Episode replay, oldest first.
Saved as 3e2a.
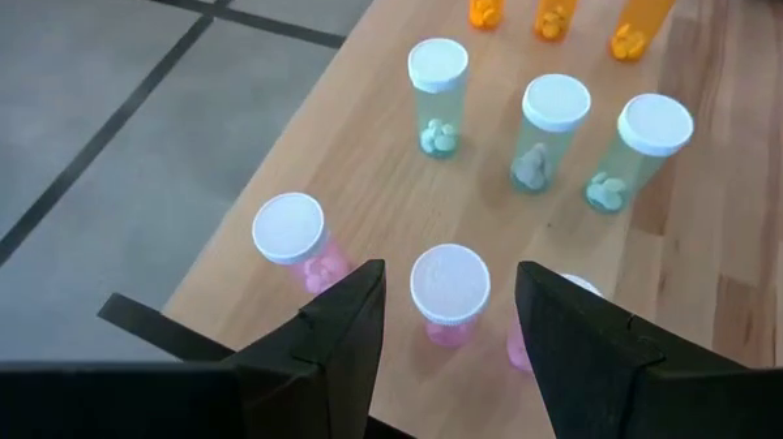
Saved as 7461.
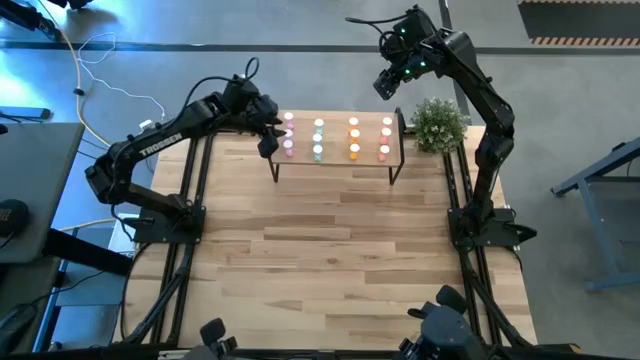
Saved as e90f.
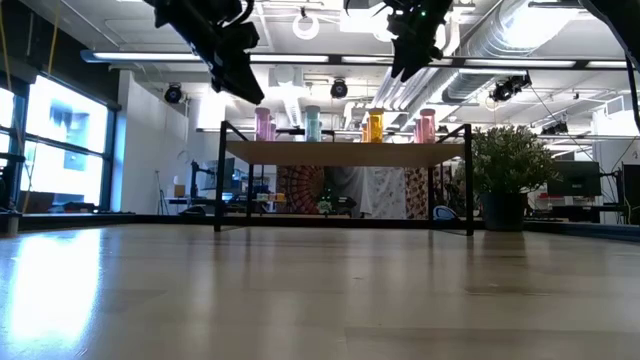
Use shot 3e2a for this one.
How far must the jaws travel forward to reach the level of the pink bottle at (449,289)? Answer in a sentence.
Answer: The fingertips would come level with the pink bottle at (449,289) after a forward move of 2.3 cm.
